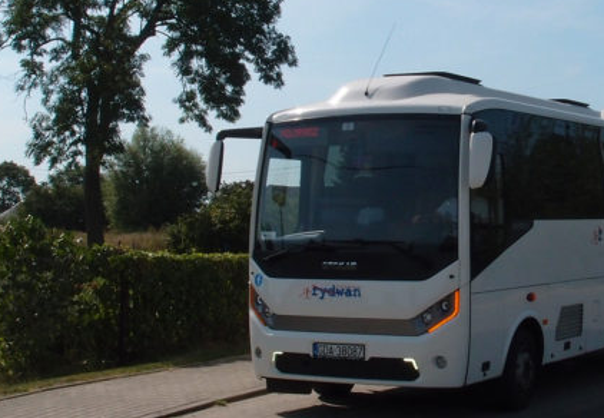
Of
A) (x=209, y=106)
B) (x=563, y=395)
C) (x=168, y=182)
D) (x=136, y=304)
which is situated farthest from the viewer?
(x=168, y=182)

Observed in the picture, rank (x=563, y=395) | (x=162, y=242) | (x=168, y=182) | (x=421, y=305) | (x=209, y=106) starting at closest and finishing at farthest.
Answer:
(x=421, y=305), (x=563, y=395), (x=162, y=242), (x=209, y=106), (x=168, y=182)

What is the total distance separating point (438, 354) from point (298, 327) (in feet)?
4.55

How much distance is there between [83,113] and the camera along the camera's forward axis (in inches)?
1585

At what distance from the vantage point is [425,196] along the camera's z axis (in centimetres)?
1000

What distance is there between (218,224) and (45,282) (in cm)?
1395

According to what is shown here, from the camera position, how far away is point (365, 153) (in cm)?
1039

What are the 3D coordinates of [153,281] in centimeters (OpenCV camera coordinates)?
(-188, 92, 1496)

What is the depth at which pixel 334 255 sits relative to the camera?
1018 cm

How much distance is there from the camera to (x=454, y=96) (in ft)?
34.8

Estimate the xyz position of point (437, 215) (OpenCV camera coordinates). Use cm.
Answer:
(119, 6, 988)

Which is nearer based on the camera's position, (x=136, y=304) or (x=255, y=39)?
(x=136, y=304)

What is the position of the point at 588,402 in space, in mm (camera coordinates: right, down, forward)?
(2889, 1958, 11277)

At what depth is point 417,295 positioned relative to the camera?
971 cm

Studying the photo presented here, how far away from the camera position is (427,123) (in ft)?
33.4

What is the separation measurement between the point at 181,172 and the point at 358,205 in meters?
52.9

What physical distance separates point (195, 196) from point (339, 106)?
52332mm

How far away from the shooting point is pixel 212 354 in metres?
14.8

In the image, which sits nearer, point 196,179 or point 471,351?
point 471,351

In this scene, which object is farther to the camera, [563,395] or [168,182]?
[168,182]

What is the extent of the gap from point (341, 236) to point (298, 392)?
1806 mm

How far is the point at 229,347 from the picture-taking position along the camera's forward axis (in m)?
15.3

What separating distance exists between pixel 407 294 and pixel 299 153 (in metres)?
1.89
